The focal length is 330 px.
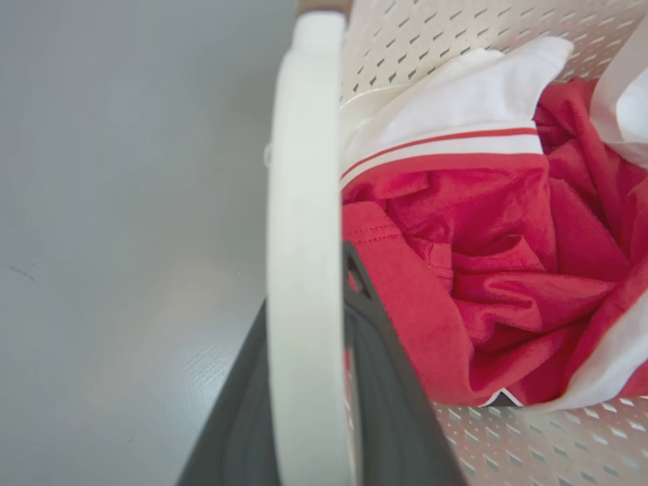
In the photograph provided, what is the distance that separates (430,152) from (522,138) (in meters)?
0.04

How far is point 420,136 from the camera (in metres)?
0.16

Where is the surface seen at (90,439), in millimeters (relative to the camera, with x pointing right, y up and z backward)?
(-182, -155, -246)

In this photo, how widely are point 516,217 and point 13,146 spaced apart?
36.1 cm

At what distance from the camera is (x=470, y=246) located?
0.17 metres

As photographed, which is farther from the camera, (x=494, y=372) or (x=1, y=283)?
(x=1, y=283)

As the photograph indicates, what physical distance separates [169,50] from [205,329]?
9.00 inches

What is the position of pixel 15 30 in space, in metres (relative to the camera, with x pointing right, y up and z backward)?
(-0.261, 0.180, -0.245)

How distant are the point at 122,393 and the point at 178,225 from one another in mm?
136

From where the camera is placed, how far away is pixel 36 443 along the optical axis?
0.795ft

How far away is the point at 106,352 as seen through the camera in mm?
242

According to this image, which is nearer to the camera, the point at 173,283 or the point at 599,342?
the point at 599,342

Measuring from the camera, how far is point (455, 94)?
0.16 m

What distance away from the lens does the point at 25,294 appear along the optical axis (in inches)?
9.35

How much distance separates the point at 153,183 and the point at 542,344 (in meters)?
0.28

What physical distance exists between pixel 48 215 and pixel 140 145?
9.1 centimetres

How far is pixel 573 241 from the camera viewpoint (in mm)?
168

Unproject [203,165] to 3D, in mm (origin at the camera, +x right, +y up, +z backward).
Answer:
(-93, 61, -248)

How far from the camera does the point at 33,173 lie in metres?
0.24

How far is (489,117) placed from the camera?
0.529 ft

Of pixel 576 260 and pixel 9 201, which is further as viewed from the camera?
pixel 9 201
